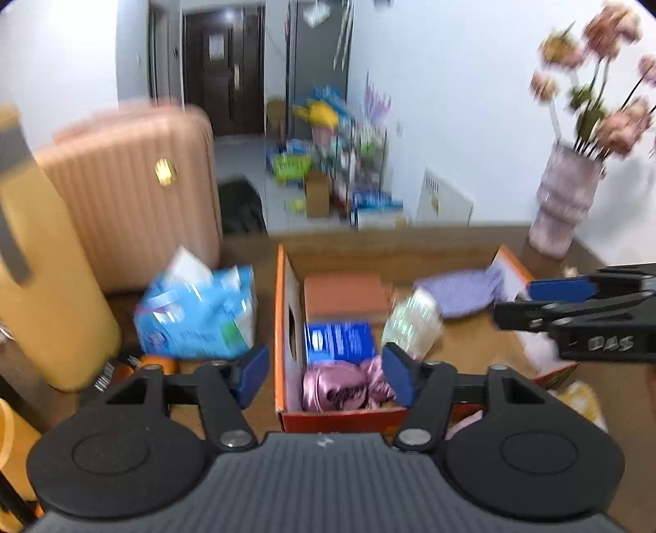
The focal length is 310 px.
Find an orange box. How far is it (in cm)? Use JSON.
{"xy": [472, 345], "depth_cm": 34.8}
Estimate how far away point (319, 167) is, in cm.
244.1
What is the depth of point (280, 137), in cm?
343.6
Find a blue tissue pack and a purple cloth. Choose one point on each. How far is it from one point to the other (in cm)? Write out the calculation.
Blue tissue pack: at (331, 341), depth ≈ 31.6 cm
Purple cloth: at (463, 293), depth ≈ 37.5 cm
Gap across the image ≈ 18.1 cm
Depth gap = 37.5 − 31.6 = 5.9 cm
Straight-line distance = √(gap across the image² + depth gap²) = √(18.1² + 5.9²) = 19.0 cm
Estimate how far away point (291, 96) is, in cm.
245.1
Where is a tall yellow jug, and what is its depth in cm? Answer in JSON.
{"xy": [71, 300], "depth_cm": 23.3}
